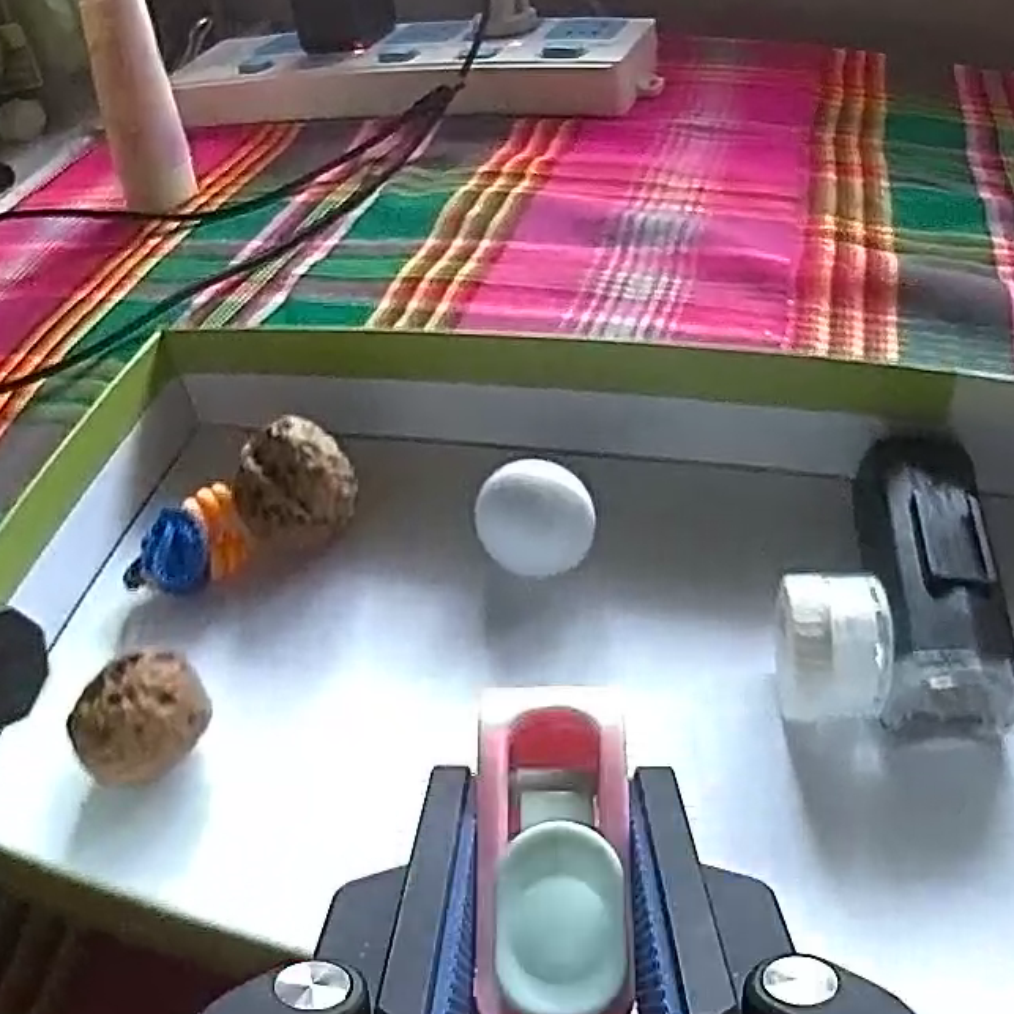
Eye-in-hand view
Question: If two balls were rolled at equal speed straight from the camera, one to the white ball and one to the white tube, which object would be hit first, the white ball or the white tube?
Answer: the white ball

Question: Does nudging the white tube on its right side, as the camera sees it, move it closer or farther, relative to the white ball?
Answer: farther

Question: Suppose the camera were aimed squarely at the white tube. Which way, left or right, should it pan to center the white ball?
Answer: right

